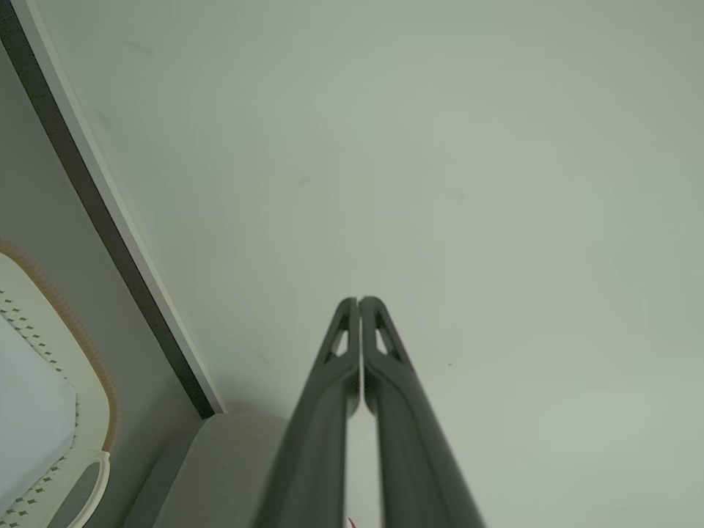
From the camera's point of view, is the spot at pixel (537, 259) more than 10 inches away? yep
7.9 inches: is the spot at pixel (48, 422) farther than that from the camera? yep
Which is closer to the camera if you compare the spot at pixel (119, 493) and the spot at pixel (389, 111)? the spot at pixel (389, 111)
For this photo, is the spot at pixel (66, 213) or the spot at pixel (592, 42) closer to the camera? the spot at pixel (592, 42)
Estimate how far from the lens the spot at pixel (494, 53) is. 18.0 inches
